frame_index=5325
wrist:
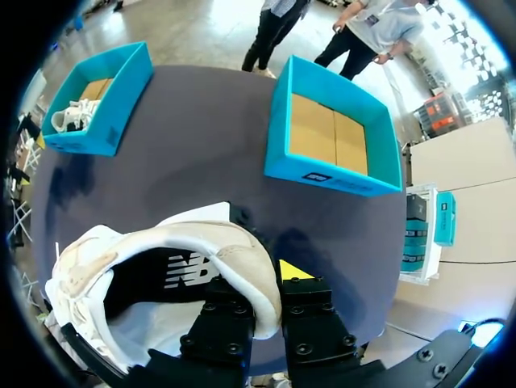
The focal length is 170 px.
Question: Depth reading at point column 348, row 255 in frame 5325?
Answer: 45.9 cm.

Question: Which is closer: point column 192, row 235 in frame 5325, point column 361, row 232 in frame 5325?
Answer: Point column 192, row 235 in frame 5325.

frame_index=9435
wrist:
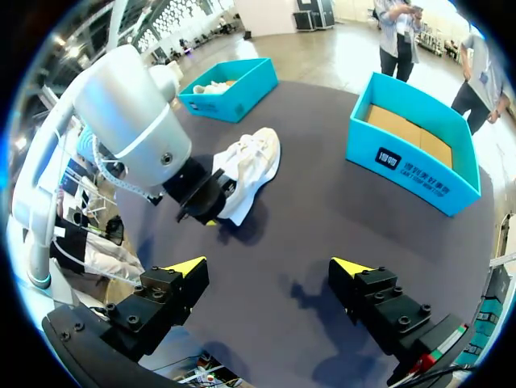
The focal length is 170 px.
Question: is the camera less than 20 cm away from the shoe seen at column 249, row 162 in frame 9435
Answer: No.

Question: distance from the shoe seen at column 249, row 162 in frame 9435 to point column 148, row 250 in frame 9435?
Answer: 48.9 cm.

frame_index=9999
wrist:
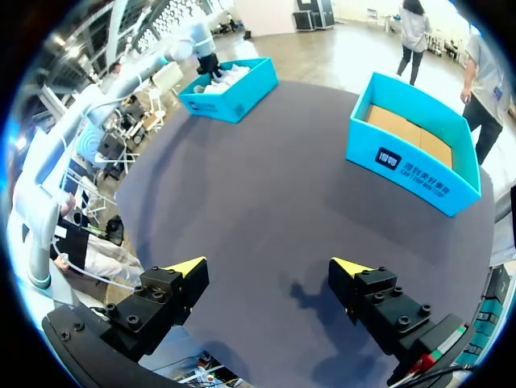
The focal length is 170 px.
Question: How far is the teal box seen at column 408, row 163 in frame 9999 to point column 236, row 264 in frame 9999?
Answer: 45.7 cm.

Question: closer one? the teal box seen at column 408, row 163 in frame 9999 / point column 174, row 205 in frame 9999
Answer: The teal box seen at column 408, row 163 in frame 9999.

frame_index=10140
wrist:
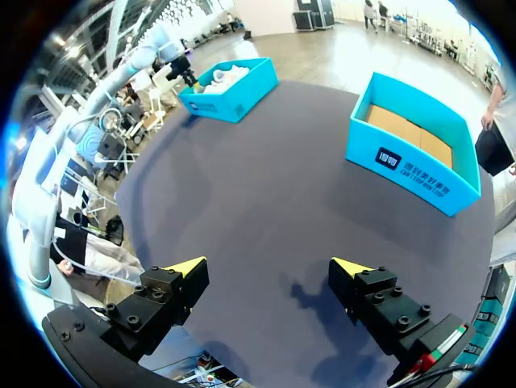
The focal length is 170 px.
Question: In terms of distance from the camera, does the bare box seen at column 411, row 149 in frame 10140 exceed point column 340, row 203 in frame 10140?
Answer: No.

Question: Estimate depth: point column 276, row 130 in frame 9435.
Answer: 52.0 cm.

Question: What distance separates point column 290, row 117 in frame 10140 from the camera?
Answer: 52.7 cm.

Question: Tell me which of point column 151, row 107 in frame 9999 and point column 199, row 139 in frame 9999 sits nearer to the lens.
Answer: Point column 199, row 139 in frame 9999.

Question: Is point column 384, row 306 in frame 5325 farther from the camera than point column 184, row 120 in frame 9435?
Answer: No.

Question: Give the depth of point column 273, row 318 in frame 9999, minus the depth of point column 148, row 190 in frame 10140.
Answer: -28.9 cm.

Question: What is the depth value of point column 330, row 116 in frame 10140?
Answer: 48.7 cm.

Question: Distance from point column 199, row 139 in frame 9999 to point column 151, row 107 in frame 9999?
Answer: 239.6 cm.

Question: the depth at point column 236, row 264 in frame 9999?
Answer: 38.3 cm.

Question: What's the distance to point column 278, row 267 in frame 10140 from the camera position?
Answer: 35.5 cm.

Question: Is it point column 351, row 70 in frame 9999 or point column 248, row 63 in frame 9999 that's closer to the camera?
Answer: Point column 248, row 63 in frame 9999.

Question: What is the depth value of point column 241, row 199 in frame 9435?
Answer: 38.4 cm.

